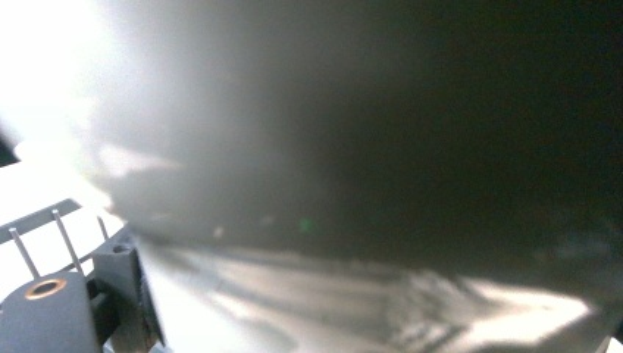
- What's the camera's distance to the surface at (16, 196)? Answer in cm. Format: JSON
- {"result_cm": 35.9}
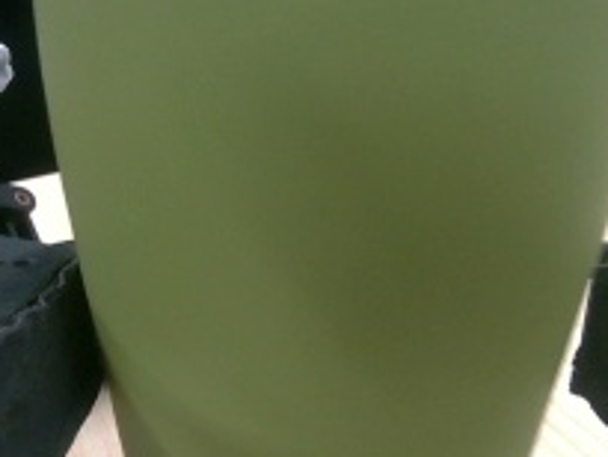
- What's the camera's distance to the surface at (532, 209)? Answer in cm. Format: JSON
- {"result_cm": 6.1}
